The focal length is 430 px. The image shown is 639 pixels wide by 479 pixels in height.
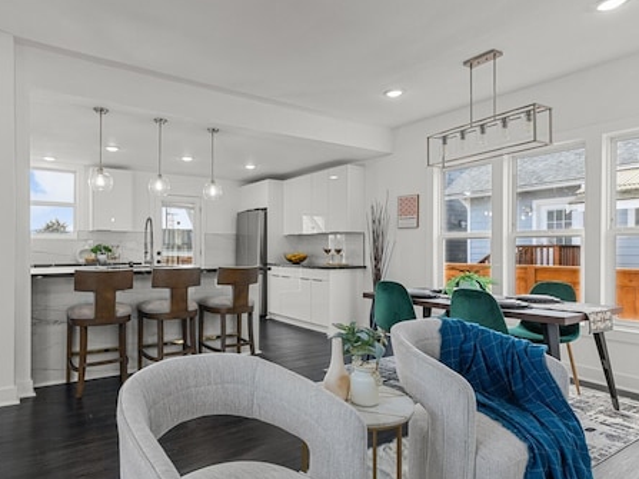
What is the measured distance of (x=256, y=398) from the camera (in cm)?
142

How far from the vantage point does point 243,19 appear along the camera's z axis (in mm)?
2828

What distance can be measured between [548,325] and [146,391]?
266 centimetres

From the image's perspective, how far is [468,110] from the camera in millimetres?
4814

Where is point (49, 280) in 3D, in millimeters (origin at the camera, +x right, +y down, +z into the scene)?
(-2252, 344, 3304)

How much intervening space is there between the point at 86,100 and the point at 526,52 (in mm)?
3477

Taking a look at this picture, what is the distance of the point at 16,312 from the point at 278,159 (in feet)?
13.5

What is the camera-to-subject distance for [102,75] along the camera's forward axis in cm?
332

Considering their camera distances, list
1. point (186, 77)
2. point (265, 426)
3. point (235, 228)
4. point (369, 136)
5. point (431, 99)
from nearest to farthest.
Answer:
1. point (265, 426)
2. point (186, 77)
3. point (431, 99)
4. point (369, 136)
5. point (235, 228)

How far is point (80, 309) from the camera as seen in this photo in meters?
3.24

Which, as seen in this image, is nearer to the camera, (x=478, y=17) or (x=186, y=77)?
(x=478, y=17)

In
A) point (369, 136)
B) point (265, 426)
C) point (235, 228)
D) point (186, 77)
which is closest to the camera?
point (265, 426)

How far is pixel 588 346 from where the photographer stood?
3.99 m

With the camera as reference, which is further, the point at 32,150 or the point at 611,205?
the point at 32,150

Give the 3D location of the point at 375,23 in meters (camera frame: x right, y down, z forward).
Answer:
(0.35, -1.44, 2.98)

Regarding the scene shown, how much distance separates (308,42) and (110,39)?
56.0 inches

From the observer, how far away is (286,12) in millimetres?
2777

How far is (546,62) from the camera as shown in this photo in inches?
150

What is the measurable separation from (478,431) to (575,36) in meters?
3.00

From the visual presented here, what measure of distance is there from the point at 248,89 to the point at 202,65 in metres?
0.62

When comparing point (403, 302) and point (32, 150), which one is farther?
point (32, 150)

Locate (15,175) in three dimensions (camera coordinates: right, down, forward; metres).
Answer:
(-2.20, -0.47, 2.85)

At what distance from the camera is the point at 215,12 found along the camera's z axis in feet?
8.90
